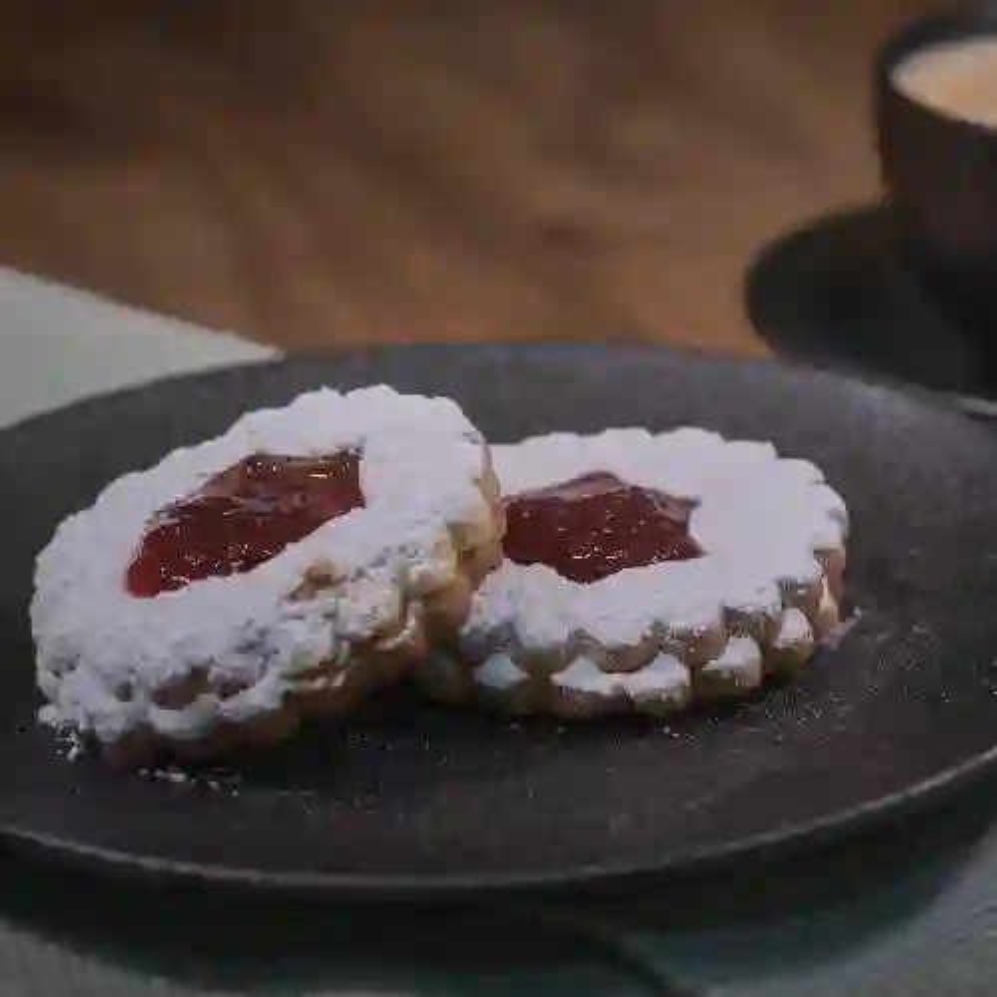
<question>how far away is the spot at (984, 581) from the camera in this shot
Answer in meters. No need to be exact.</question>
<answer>~0.44m</answer>
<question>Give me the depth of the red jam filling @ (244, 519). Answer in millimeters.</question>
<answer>~417mm</answer>
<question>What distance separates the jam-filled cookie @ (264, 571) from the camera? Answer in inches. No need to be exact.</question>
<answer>~16in</answer>
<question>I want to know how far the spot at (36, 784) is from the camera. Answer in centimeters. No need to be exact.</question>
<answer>~40cm</answer>
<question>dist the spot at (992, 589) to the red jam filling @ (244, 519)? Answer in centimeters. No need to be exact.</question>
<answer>~11cm</answer>
